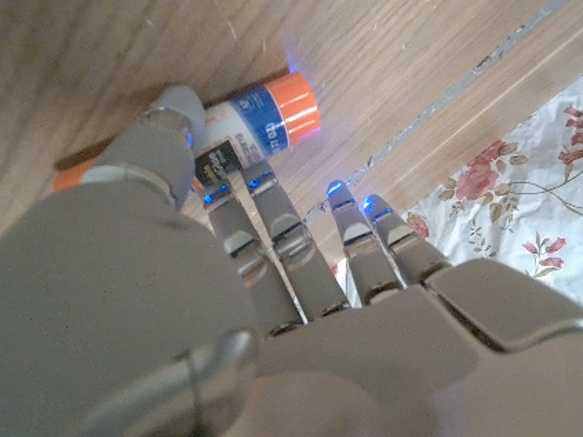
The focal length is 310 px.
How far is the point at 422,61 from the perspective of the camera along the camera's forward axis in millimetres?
189

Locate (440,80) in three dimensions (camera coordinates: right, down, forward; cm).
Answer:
(11.0, -9.3, 21.9)

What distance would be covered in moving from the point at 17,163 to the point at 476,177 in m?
0.500

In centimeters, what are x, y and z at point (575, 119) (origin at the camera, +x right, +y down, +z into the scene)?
(39.3, -12.6, 38.8)

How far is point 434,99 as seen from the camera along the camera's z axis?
23.7 centimetres

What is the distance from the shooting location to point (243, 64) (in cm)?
13.3

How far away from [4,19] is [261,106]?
0.073m

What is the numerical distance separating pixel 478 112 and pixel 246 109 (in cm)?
28.6

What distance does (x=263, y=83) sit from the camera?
0.144 m

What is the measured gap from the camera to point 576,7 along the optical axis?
0.231 meters

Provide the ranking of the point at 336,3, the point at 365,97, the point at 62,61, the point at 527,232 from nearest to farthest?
the point at 62,61 < the point at 336,3 < the point at 365,97 < the point at 527,232

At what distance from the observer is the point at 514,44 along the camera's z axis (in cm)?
23.0

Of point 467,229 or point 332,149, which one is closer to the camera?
point 332,149

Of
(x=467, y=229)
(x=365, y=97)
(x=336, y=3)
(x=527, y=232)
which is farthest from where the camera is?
(x=467, y=229)

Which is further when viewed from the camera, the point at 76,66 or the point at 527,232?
the point at 527,232

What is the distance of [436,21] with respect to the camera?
16.6cm

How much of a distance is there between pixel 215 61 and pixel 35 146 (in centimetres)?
6.9

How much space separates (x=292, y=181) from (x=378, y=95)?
8.0cm

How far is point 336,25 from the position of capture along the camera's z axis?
0.455 ft

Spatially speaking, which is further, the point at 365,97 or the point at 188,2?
the point at 365,97

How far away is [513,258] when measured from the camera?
1.294ft

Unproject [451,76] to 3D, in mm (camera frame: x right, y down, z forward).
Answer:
(120, -97, 222)

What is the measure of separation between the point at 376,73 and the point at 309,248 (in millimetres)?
117
